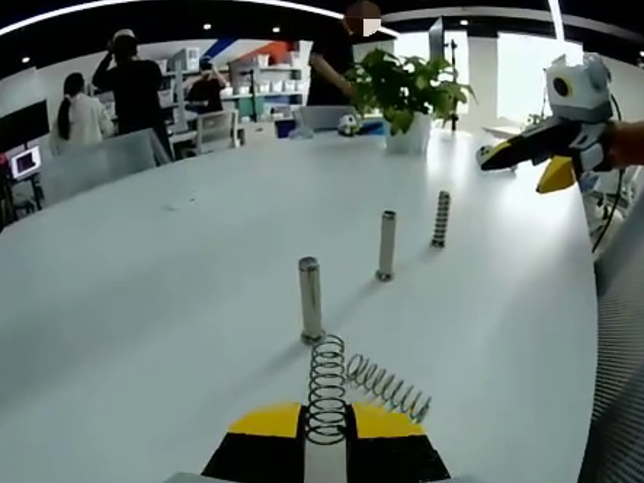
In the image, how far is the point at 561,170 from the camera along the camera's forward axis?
21.0 centimetres

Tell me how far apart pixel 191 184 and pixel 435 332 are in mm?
639

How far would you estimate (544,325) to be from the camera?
0.620ft

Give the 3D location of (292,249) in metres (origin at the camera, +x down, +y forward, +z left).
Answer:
(0.008, 0.326, 0.031)

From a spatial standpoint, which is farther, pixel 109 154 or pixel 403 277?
pixel 109 154

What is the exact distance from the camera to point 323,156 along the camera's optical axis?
2.850 ft

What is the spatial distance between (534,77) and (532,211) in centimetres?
490.9

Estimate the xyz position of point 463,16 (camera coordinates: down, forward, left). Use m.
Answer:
(-4.134, 4.029, -2.461)

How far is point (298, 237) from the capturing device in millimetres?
352

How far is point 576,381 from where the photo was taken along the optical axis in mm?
134

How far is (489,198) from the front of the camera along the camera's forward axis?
1.575 ft

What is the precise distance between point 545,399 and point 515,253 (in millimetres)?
202

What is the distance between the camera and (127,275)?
0.29 meters

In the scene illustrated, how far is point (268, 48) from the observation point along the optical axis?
501.1 centimetres

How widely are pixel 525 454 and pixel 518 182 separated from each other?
65.7 centimetres

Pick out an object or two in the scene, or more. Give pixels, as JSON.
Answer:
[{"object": "spring", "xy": [327, 383]}]

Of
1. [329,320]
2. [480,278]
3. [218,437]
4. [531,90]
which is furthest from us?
[531,90]

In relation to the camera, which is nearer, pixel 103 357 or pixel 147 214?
pixel 103 357
